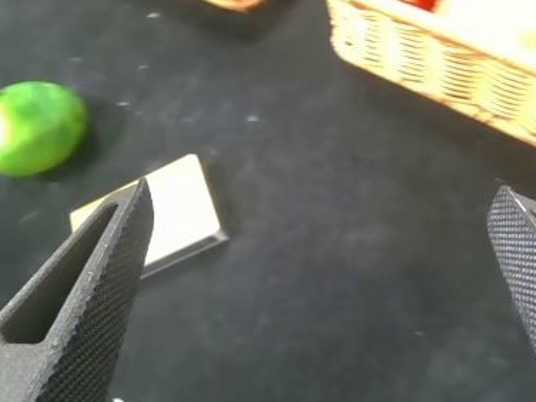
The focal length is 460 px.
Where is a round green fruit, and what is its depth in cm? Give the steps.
Pixel: (27, 120)
Edge pixels: (25, 83), (25, 174)
Apparent span = 174 - 83 = 91 px
True span ~ 6.5 cm
Distance = focal length * true span / apparent span = 460 * 6.5 / 91 = 32.9 cm
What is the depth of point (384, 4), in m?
0.256
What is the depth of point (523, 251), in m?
0.108
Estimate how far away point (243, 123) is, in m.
0.337
